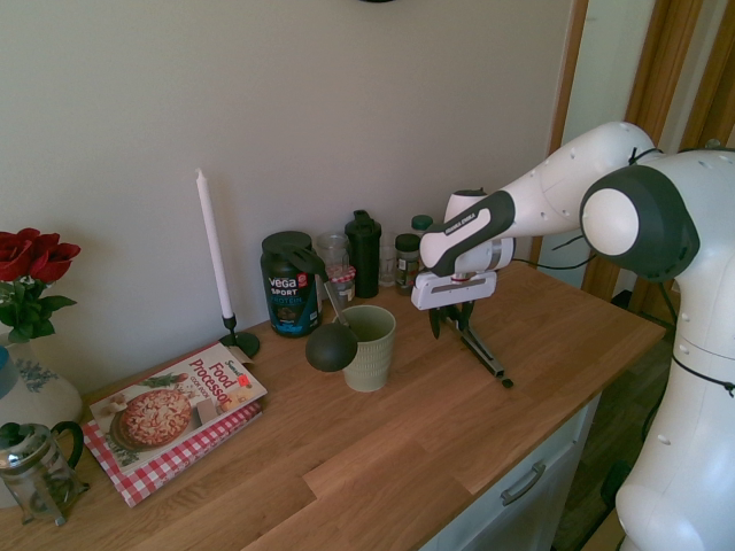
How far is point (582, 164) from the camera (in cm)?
53.9
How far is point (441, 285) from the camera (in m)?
0.964
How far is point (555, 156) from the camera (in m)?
0.591
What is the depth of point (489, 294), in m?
1.030
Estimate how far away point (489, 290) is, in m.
1.025
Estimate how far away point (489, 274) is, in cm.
98.9
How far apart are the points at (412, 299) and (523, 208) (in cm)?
39.6
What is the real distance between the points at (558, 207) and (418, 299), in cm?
42.1
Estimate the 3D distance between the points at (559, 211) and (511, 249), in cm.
23.5
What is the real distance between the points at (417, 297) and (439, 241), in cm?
20.7
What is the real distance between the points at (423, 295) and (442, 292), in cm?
4.8
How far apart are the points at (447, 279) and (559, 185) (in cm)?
41.4
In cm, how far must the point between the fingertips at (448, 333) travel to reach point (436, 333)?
4.4
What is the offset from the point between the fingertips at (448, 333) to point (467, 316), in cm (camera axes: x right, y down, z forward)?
4.2, -4.2, -1.9
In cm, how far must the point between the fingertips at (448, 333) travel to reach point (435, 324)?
6.4
